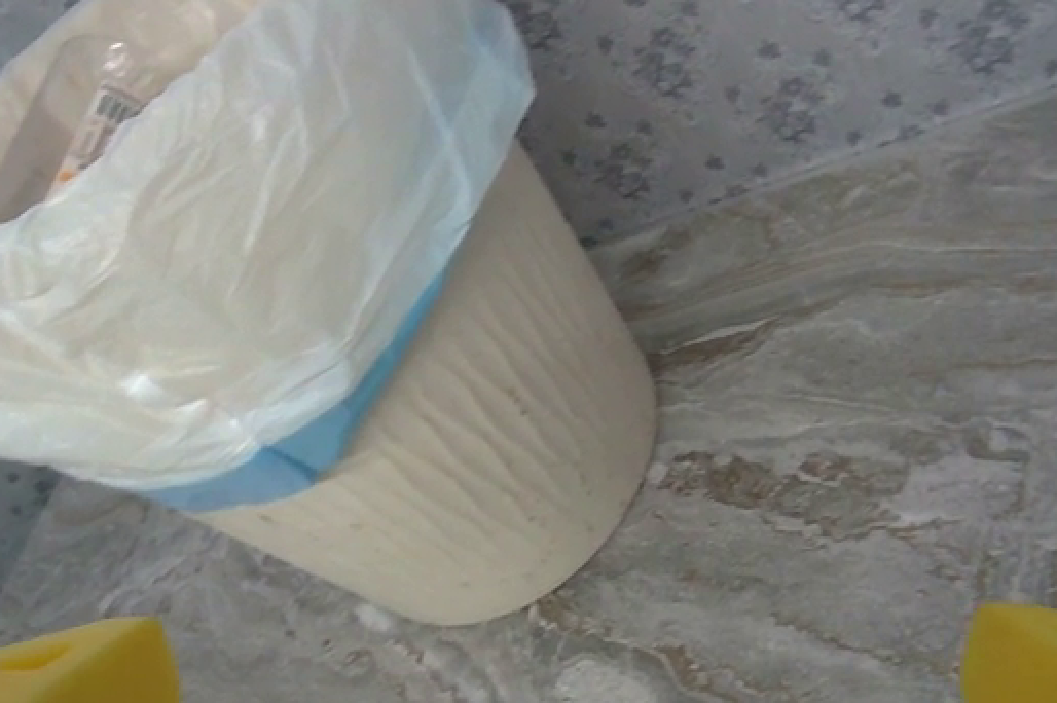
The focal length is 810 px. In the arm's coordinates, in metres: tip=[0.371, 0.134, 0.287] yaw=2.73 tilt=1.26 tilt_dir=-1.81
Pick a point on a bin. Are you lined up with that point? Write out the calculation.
Bin: at (434, 469)
Spot straight below the gripper: below the image
Error right in the image: about -0.121 m
Error up in the image: about 0.146 m
Image right, in the arm's axes = (cos(yaw), sin(yaw)) = (cos(2.73), sin(2.73)) = (-0.916, 0.400)
Image up, in the arm's axes = (-sin(yaw), cos(yaw)) = (-0.400, -0.916)
Move = error right * image right + error up * image up = -0.121 * (-0.916, 0.400) + 0.146 * (-0.400, -0.916) = (0.052, -0.182) m
Target = tip + move = (0.371, 0.134) + (0.052, -0.182) = (0.423, -0.048) m
Length of the move = sqrt(0.052^2 + (-0.182)^2) = 0.189 m
Lined up (within 0.02 m)? 0.189 >= 0.02, so no
